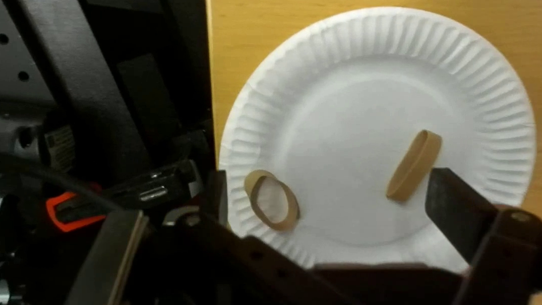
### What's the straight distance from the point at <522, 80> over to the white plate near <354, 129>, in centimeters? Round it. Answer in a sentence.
A straight line from the point at <522, 80> to the white plate near <354, 129> would be 13 centimeters long.

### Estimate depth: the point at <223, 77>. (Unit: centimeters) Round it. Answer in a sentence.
The camera is separated from the point at <223, 77> by 26 centimeters.

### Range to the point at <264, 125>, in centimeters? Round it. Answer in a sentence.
Measured from the camera, the point at <264, 125> is 26 centimeters away.

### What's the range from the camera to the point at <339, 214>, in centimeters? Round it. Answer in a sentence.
Relative to the camera, the point at <339, 214> sits at a depth of 29 centimeters.

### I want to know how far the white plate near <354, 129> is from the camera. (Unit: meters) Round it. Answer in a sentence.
Relative to the camera, the white plate near <354, 129> sits at a depth of 0.27 meters.

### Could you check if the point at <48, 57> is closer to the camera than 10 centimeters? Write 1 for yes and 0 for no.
0

